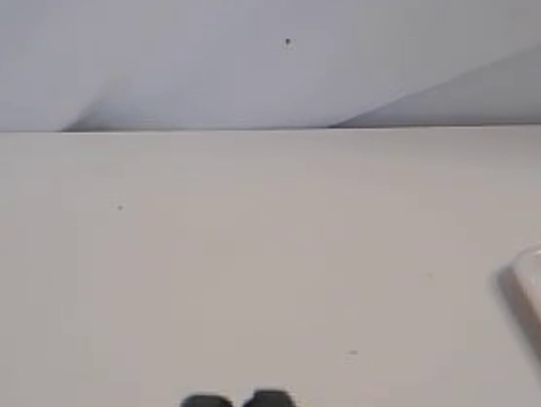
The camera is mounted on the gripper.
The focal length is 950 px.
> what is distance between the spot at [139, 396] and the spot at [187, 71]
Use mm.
approx. 305mm
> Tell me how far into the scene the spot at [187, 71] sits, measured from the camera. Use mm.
approx. 665mm
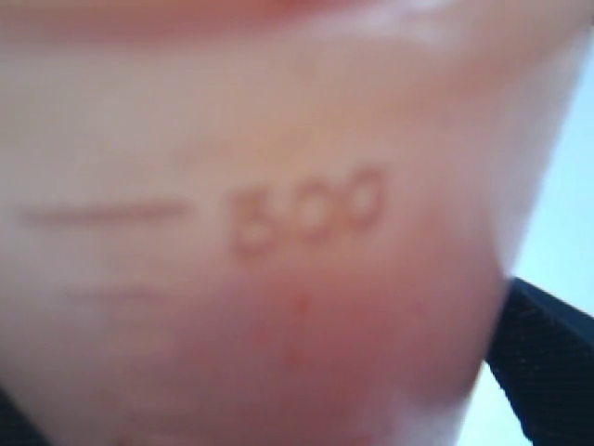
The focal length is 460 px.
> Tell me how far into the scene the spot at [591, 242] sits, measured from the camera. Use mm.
approx. 195mm
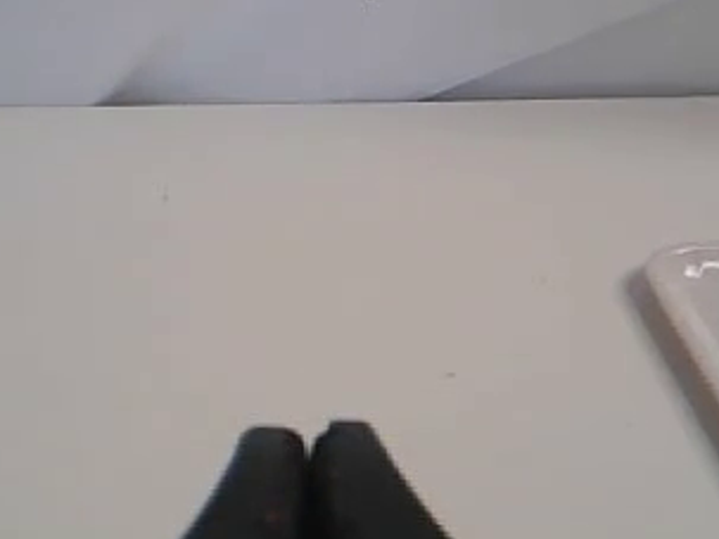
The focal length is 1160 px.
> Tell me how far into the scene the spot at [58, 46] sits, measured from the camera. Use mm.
approx. 651mm
